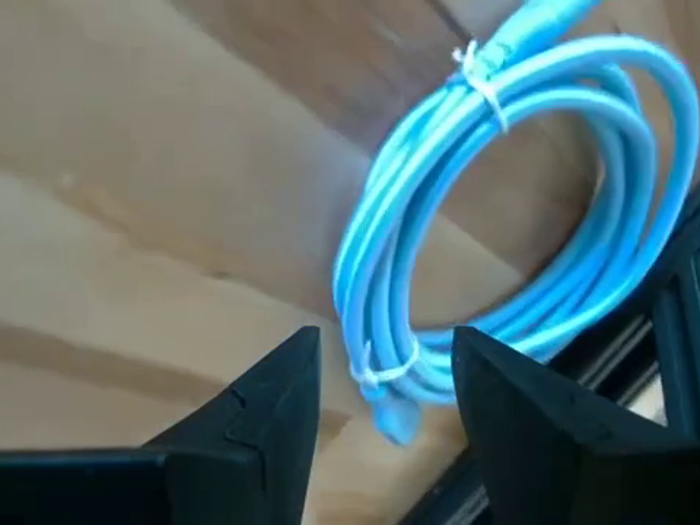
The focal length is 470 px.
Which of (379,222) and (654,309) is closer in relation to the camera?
(379,222)

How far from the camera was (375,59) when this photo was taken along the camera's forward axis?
133mm

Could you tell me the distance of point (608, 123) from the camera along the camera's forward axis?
150mm

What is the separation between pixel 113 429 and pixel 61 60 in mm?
120

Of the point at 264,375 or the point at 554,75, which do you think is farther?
the point at 554,75

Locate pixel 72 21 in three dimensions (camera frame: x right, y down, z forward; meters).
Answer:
(-0.060, -0.052, 0.100)

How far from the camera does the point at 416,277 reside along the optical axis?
0.186 meters

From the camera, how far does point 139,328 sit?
0.147m

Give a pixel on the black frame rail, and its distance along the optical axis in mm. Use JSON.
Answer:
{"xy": [690, 365], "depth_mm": 217}

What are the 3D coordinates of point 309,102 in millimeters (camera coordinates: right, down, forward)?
(-11, -44, 132)

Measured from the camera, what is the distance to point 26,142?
0.356 feet

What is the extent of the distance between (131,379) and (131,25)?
10.7 centimetres

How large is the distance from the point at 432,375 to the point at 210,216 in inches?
4.10

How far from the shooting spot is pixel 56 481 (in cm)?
3.5

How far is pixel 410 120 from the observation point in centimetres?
13.7

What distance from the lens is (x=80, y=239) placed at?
0.410 feet

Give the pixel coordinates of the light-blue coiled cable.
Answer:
[516, 219]

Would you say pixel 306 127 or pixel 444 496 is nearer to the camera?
pixel 306 127

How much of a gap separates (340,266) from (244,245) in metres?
0.031
